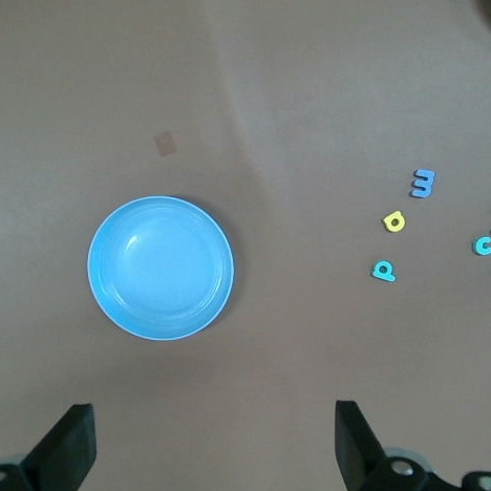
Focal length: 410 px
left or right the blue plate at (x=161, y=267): Left.
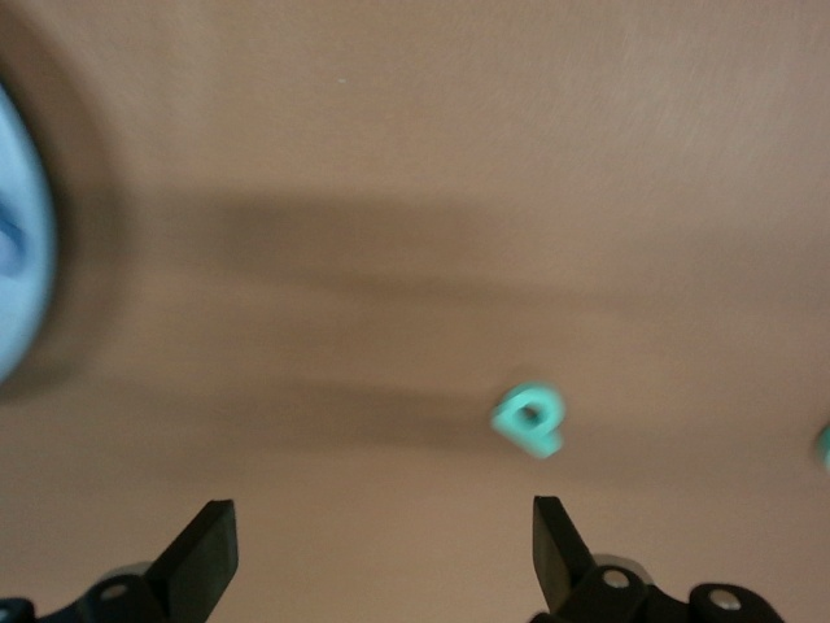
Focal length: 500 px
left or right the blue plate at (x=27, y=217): Left.
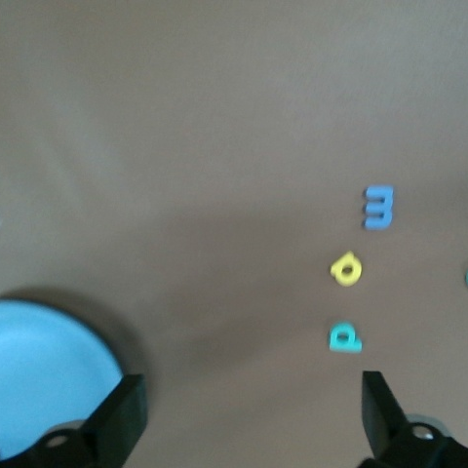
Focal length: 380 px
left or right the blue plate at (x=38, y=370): Left.
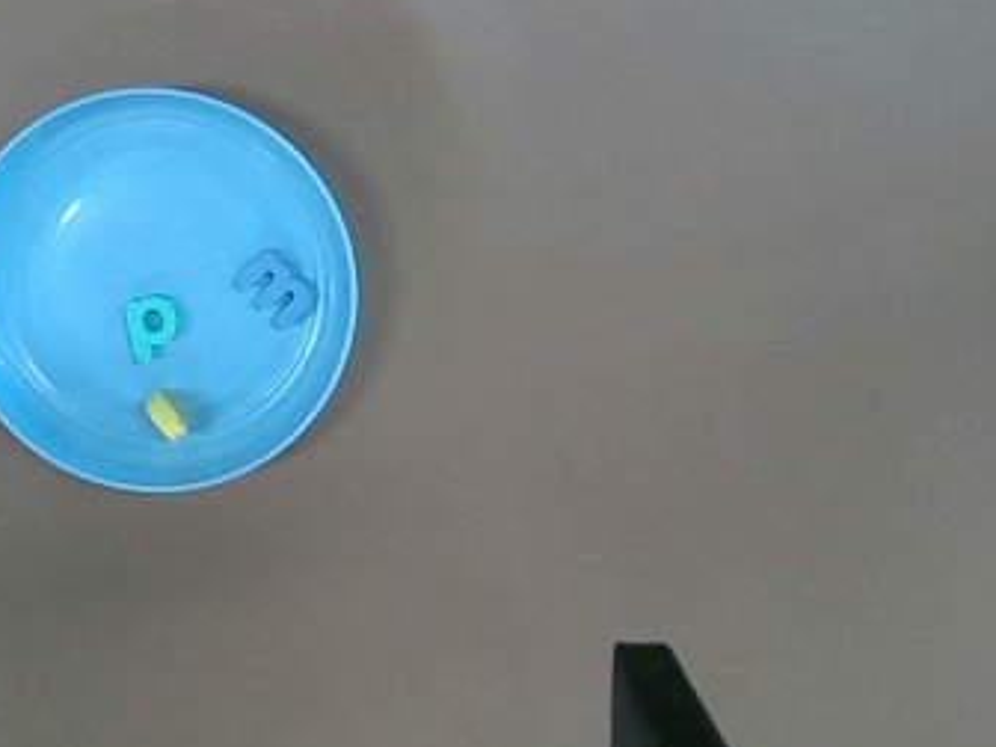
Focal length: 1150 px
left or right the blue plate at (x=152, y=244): Left.
